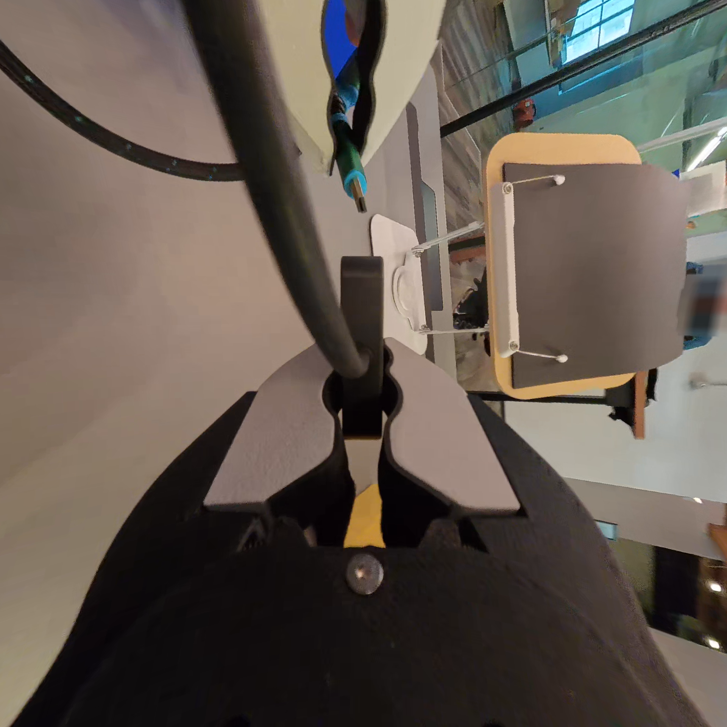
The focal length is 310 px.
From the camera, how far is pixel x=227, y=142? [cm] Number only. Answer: 26
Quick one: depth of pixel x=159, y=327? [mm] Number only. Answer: 213
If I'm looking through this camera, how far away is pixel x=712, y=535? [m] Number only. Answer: 4.43
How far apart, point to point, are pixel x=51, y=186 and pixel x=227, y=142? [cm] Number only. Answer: 14
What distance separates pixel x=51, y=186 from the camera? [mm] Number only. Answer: 170
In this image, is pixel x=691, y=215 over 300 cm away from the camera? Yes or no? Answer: No.
